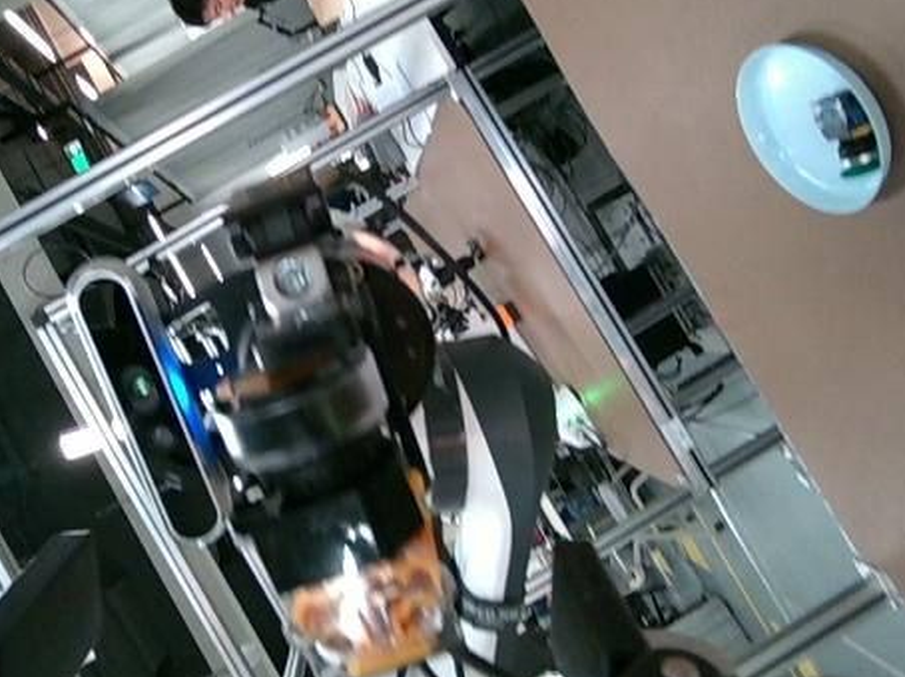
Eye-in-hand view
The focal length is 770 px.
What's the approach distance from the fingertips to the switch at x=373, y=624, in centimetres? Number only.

8

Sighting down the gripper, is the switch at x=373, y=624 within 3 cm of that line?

No.

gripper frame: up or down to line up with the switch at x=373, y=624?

down

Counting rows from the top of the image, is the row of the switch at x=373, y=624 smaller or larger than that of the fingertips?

Larger.

